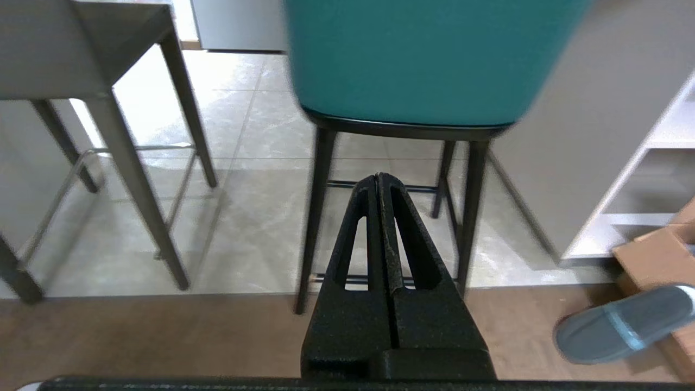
Question: What's farther from the viewpoint: pixel (50,60) or pixel (283,185)?
Answer: Pixel (283,185)

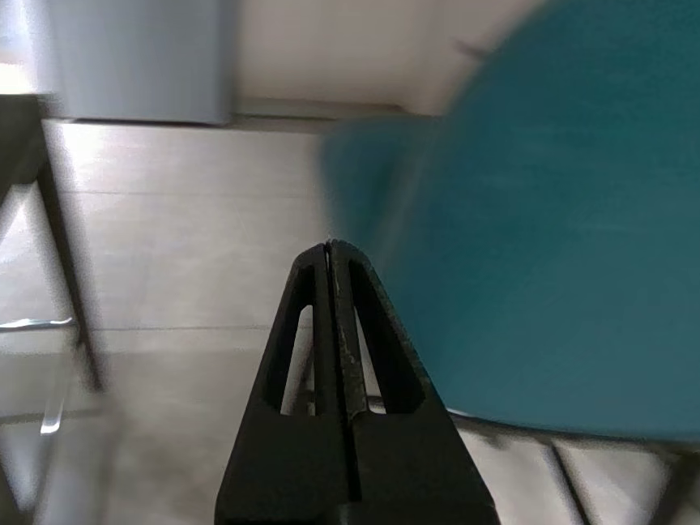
Question: What's farther from the viewpoint: pixel (512,219) or pixel (191,253)?
Answer: Pixel (191,253)

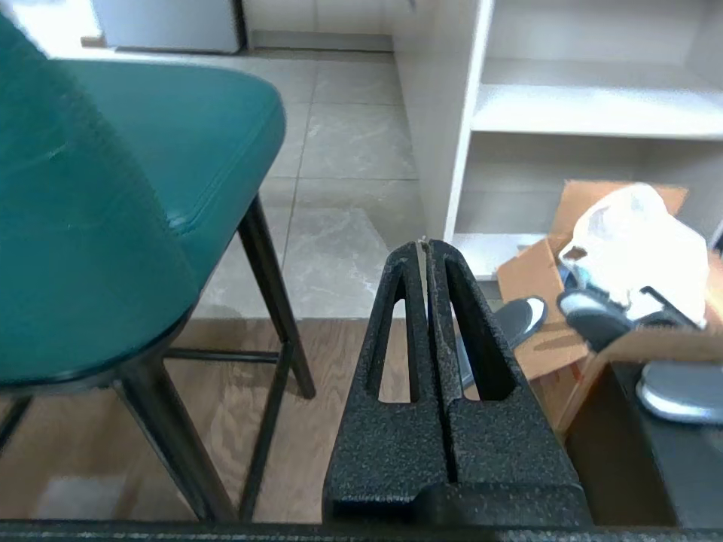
Question: What's farther from the viewpoint: the teal stool at (56,189) or pixel (584,399)?
Answer: Pixel (584,399)

